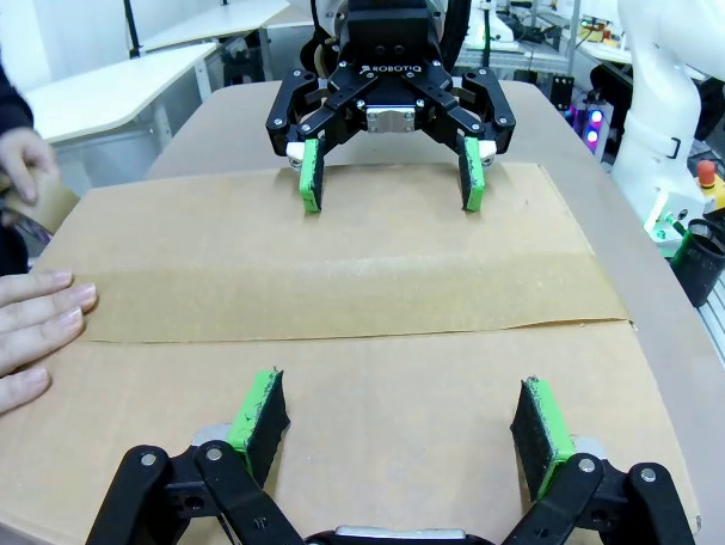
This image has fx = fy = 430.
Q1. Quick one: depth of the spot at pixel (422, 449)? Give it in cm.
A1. 13.5 centimeters.

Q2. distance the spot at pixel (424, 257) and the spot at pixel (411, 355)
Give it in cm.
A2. 6.0 centimeters.

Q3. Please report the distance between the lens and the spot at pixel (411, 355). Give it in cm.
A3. 16.5 centimeters.

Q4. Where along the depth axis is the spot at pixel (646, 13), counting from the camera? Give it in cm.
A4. 41.6 centimeters.

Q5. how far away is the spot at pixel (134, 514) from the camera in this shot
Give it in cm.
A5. 7.3 centimeters.

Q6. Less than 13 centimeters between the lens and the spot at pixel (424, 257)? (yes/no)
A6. No.

